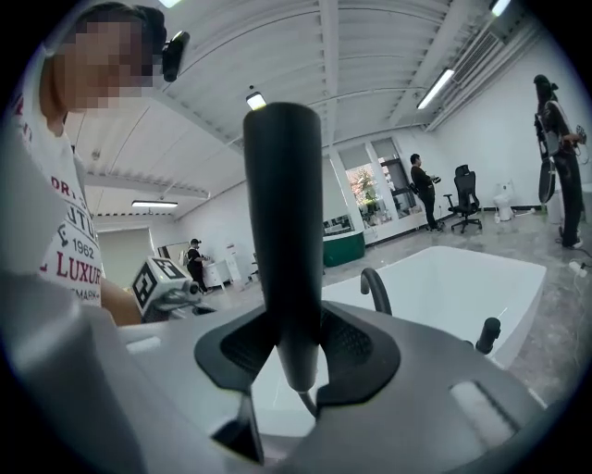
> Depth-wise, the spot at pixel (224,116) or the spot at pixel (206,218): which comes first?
the spot at pixel (224,116)
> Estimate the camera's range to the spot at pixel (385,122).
2.61 m
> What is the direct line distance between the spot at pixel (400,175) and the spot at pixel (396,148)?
0.73 m
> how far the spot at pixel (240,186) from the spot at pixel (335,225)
2.81 m
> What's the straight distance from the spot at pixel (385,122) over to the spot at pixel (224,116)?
3.57 m
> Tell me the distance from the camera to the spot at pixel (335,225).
3.50 m
